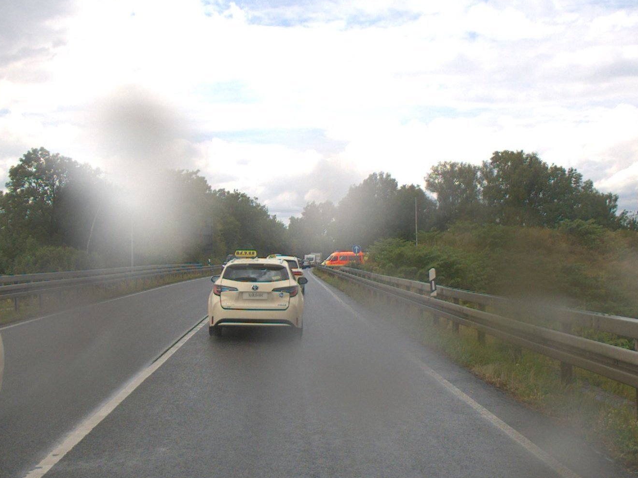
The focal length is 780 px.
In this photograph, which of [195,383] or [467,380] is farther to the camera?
[467,380]

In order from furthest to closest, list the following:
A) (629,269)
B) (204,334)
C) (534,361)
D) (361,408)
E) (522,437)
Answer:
(629,269)
(204,334)
(534,361)
(361,408)
(522,437)

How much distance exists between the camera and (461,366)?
1105cm

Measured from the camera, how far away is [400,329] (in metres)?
16.5

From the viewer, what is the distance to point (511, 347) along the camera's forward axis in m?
12.3

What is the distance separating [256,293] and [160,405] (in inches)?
224

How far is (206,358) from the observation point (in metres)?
11.3

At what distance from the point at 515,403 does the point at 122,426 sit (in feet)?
13.4

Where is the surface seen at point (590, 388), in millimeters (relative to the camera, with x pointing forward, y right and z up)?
(9019, 3103, -1632)

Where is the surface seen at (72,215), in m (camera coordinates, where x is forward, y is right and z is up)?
(76.75, -24.57, 2.23)

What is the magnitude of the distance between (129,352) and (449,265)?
3073 centimetres

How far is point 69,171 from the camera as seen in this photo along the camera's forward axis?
75.7m

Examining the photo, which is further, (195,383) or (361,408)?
(195,383)

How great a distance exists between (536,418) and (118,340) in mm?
8106

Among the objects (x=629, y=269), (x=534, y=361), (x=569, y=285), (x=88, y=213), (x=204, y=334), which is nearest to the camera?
(x=534, y=361)

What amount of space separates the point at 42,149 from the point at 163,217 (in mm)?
18468

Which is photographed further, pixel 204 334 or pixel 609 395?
pixel 204 334

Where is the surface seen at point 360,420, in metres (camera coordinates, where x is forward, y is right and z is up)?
(7.35, 0.40, -1.64)

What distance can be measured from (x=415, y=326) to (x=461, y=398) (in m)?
7.86

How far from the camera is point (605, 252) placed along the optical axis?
7196 cm

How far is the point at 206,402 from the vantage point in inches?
318

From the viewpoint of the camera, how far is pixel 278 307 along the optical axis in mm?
13478

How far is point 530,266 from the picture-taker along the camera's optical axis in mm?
45789
